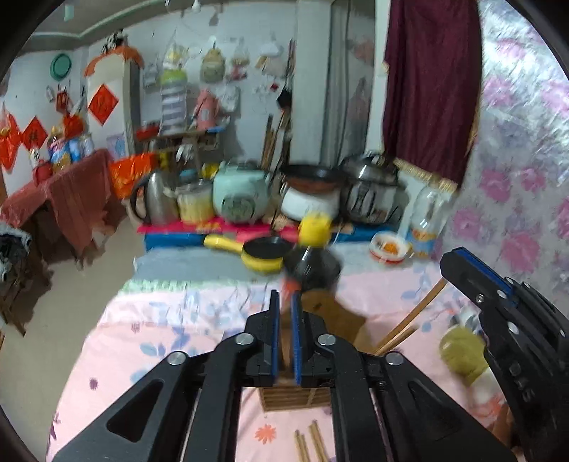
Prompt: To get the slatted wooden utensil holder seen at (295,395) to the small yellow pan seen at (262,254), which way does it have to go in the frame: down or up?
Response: Up.

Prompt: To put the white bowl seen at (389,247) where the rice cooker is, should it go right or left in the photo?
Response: Left.

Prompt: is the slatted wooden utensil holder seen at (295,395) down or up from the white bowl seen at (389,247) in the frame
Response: Down.

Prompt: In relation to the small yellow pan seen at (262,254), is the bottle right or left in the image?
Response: Right.

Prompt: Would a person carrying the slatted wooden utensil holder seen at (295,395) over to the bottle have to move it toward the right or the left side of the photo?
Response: Right.

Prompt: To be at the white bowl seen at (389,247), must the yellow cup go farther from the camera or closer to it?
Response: Farther.

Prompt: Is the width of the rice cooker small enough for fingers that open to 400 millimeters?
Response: Yes.

